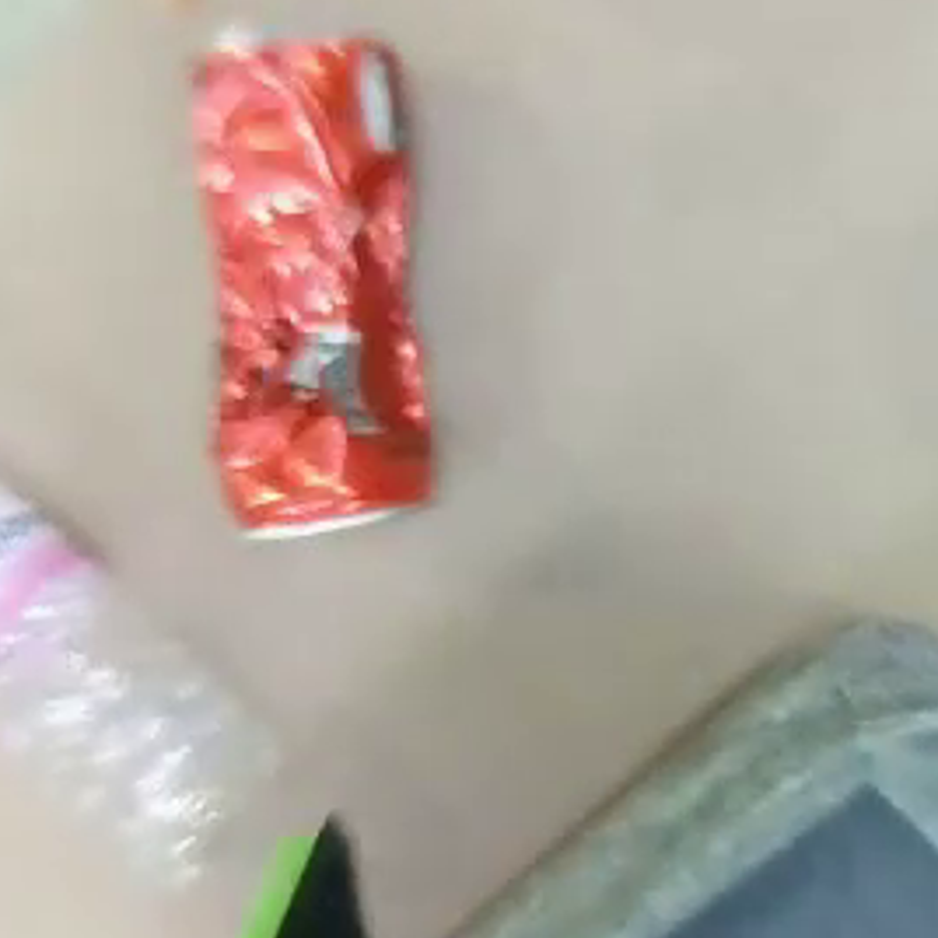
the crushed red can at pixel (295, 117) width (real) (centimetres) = 4.8
